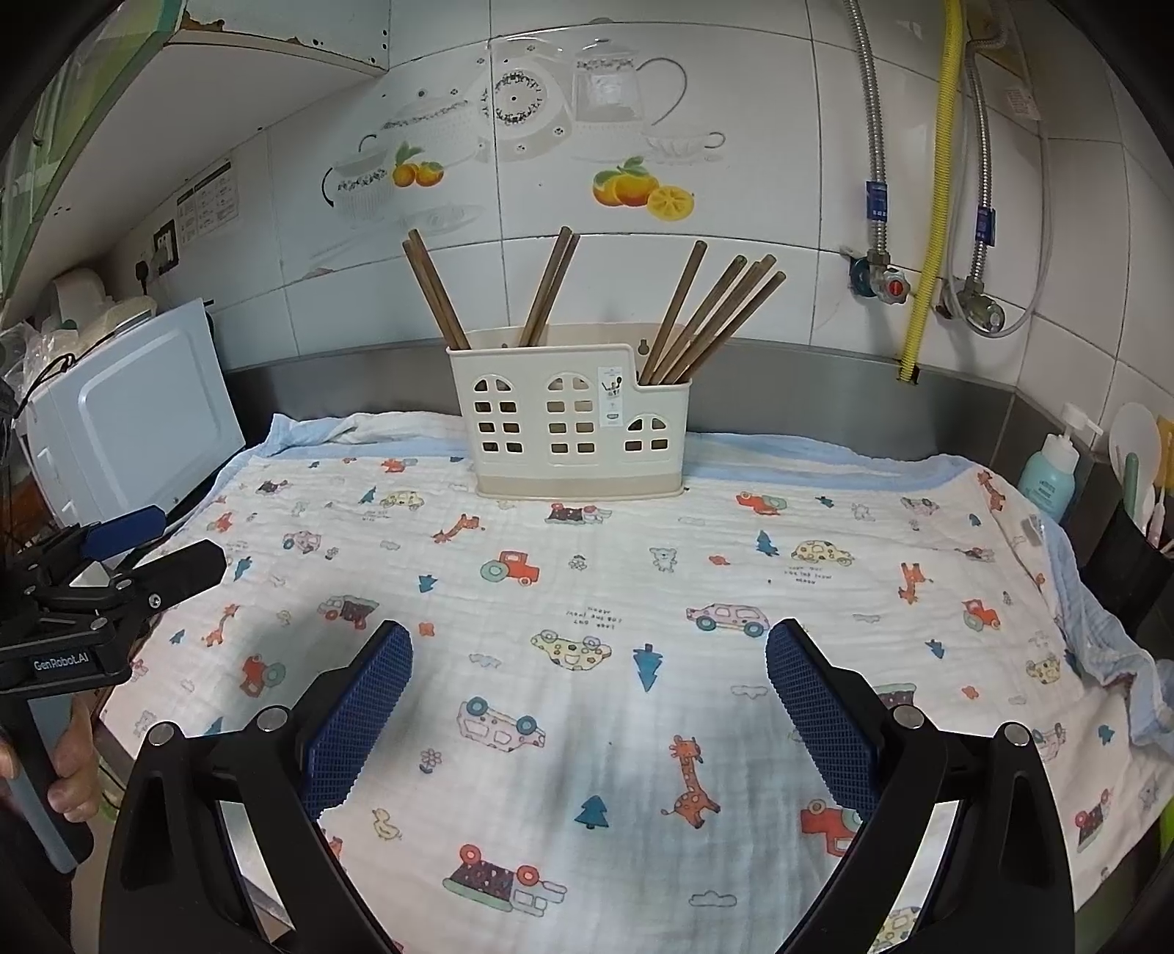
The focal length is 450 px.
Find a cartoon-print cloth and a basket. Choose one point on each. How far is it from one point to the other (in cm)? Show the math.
Cartoon-print cloth: at (588, 770), depth: about 20.7 cm
Basket: at (560, 422), depth: about 36.2 cm
Offset across the image: about 20.6 cm
Depth offset = 36.2 - 20.7 = 15.5 cm
Straight-line distance = sqrt(offset across the image^2 + depth offset^2) = sqrt(20.6^2 + 15.5^2) = 25.8 cm
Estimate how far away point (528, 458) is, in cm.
38.6
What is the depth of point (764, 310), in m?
0.42
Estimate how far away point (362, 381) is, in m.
0.51
